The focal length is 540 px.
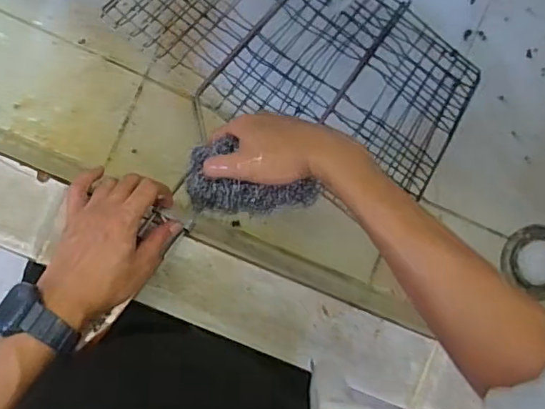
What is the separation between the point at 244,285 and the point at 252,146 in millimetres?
152

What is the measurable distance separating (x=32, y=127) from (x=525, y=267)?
71.4 cm

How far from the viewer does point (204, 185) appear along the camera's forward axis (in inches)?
19.45

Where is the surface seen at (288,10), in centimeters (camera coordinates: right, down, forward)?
(1.9, -23.7, 64.3)

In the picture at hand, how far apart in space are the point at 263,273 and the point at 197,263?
0.066 metres

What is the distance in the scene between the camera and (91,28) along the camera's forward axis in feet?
2.198

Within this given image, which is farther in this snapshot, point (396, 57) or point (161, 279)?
point (396, 57)

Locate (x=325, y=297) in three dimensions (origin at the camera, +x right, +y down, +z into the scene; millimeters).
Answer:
(50, 91, 552)

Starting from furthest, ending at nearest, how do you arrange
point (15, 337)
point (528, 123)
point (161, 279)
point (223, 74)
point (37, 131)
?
point (528, 123)
point (37, 131)
point (223, 74)
point (161, 279)
point (15, 337)

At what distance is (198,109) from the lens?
21.87 inches

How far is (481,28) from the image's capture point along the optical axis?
773 mm

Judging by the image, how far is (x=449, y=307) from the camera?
0.405m

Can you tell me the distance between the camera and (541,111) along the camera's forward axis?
79.7cm

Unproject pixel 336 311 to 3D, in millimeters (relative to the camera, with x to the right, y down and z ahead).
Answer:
(61, 105, 556)

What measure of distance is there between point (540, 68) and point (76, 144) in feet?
2.148

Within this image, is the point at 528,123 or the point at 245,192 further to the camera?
the point at 528,123

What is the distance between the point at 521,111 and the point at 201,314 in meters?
0.545

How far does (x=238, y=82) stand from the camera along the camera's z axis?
59.3 cm

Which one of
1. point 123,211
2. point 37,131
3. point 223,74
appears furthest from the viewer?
point 37,131

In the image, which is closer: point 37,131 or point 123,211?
point 123,211

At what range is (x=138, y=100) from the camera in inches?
27.55

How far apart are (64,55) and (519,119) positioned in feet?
2.088

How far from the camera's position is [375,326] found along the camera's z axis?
1.848 ft
